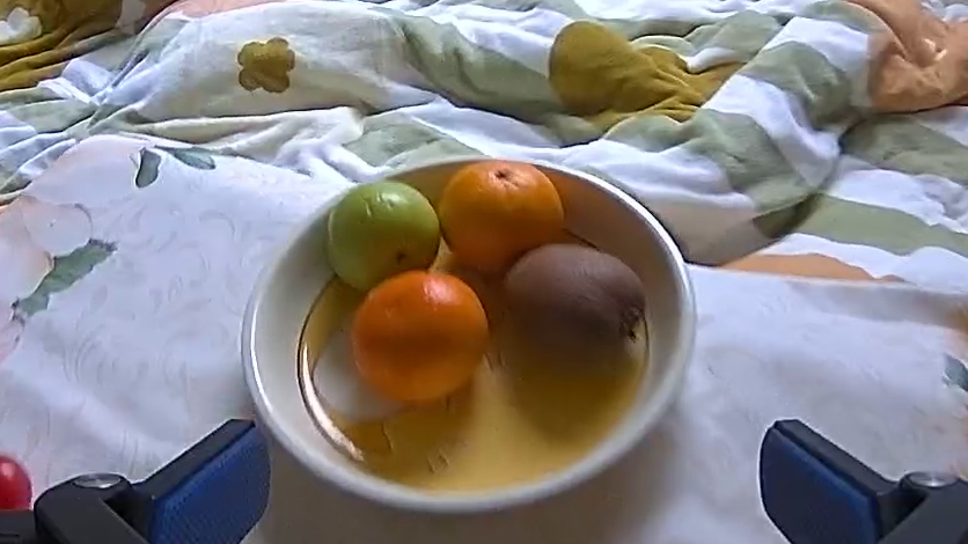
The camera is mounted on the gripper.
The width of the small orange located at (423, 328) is six centimetres.
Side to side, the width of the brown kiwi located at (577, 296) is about four centimetres.
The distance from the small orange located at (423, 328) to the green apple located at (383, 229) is six centimetres.
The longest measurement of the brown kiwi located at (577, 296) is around six centimetres.
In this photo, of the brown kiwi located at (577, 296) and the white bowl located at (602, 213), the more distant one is the white bowl.
